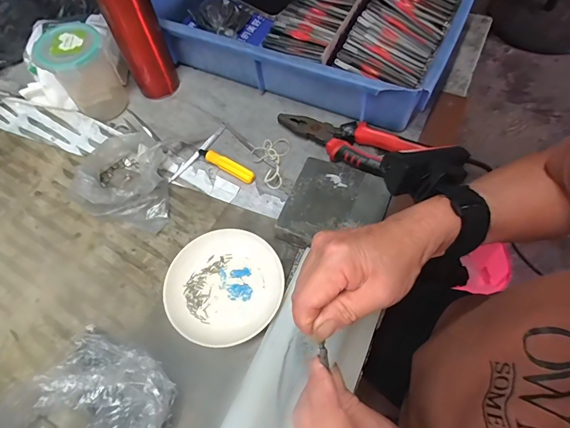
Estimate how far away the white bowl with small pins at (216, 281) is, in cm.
38.4
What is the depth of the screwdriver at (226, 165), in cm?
46.8
